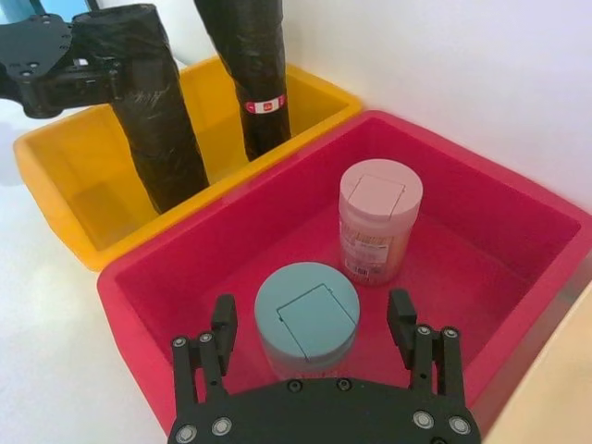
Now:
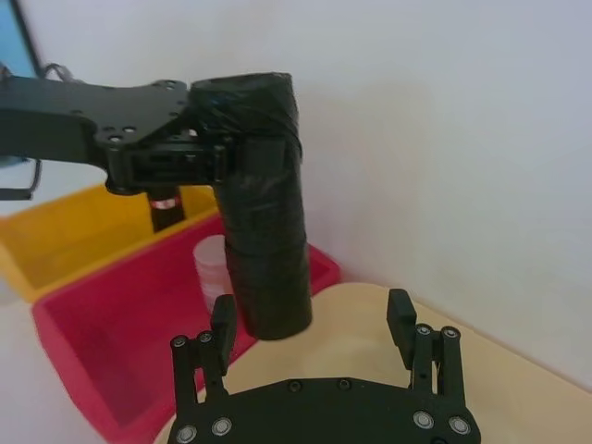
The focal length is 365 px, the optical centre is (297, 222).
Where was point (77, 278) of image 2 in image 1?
[158, 233]
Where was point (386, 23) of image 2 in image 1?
out of view
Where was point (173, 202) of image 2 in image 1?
[278, 103]
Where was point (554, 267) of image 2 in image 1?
out of view
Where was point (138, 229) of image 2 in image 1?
[219, 145]
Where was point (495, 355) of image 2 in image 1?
out of view
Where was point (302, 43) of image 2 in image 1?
out of view
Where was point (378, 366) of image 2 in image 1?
out of view
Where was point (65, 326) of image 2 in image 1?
[148, 304]
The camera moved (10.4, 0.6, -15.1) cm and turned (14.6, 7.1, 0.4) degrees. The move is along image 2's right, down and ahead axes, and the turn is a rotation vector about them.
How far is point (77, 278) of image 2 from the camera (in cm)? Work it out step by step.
Same point in image 1: (158, 233)
Lens distortion: small
Corrected for the turn = (158, 233) rotated by (-14.6, -7.1, -0.4) degrees = (96, 334)
Parallax in y = 334 − 278 = 56 px
Pixels from centre = 334 − 222 = 112 px
Depth = (focal length × move down − pixels from centre × move ahead) / parallax = (365 × 0.6 − 112 × (-15.1)) / 56 = (219 − (-1691.2)) / 56 = 1910.2 / 56 = 34.1 cm
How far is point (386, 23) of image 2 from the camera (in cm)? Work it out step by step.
Same point in image 1: out of view, so can't triangulate
Depth by eye ≈ 25.1 cm
